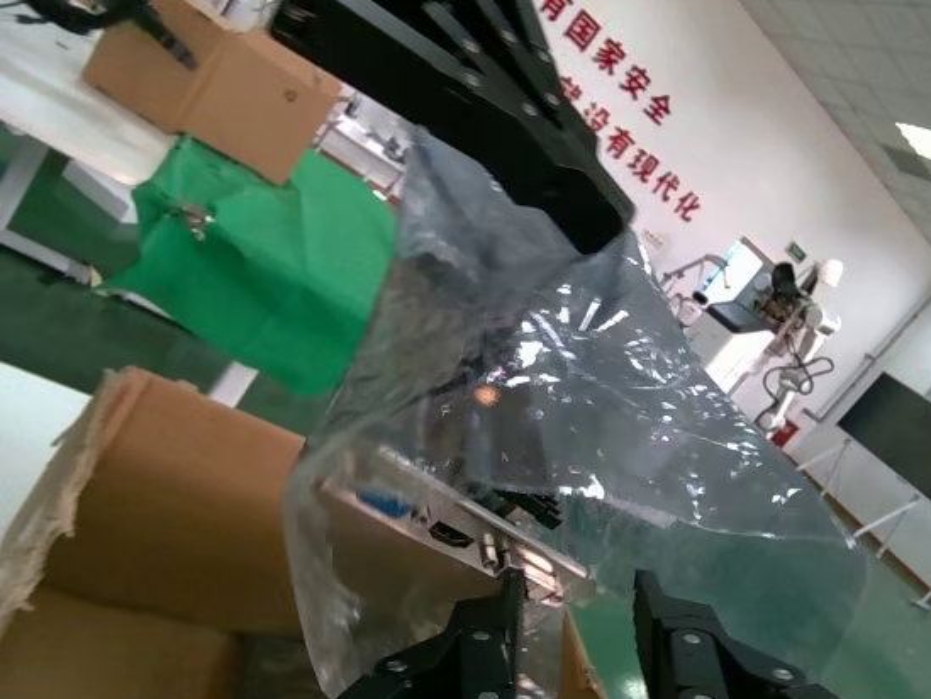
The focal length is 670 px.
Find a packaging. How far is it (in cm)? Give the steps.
Position in the image: (255, 100)
Endpoints: (185, 133), (236, 31)
Size in the image = √((236 − 185)² + (133 − 31)²) = 114 px
Physical size ≈ 18.3 cm
Distance from the camera = focal length × physical size ÷ size in the image = 670 × 18.3 ÷ 114 = 107.6 cm
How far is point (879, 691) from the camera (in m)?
3.408
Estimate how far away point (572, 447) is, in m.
0.160
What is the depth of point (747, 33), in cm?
574.0
